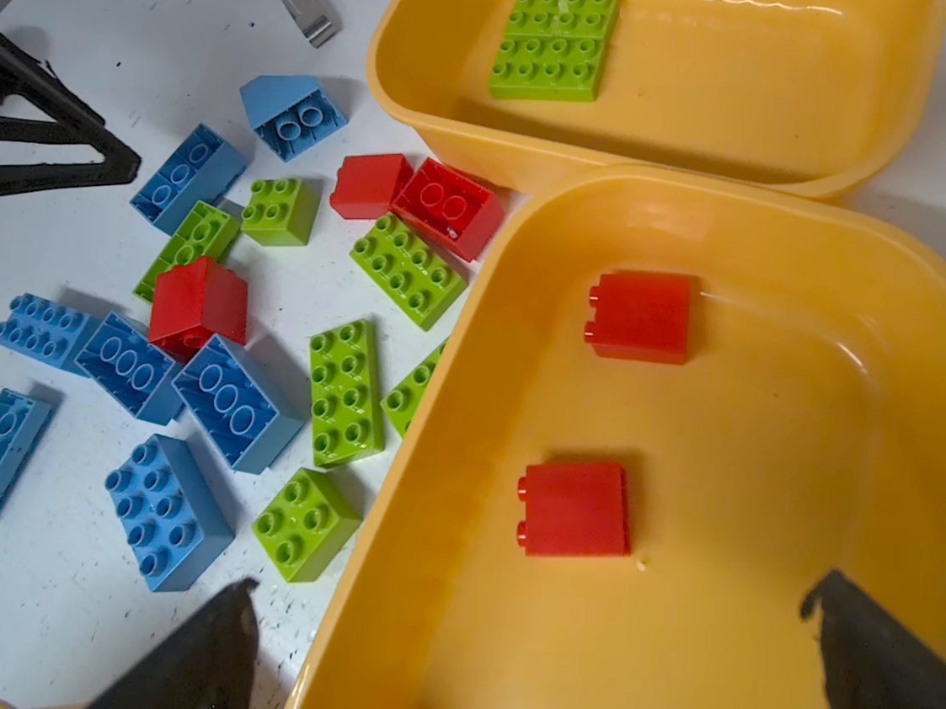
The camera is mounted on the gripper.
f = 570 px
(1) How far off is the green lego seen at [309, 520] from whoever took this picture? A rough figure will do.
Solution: 244 millimetres
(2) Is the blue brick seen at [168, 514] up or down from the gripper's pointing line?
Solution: down
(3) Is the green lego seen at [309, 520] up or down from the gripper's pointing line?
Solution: down
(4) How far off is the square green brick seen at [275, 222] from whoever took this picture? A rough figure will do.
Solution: 318 millimetres
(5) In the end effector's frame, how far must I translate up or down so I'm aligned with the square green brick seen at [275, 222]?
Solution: down by 27 millimetres
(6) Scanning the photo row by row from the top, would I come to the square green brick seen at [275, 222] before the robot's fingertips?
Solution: yes
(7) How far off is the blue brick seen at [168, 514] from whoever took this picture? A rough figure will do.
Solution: 259 millimetres
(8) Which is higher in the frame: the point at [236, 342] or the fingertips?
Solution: the point at [236, 342]
